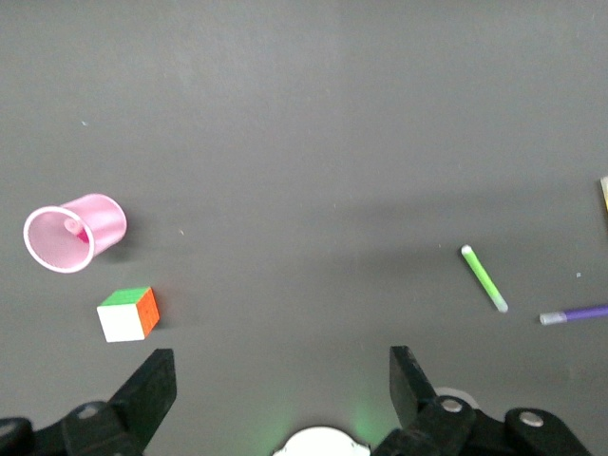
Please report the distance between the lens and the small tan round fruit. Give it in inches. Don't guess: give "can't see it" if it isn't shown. can't see it
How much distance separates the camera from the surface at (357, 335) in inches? 25 inches
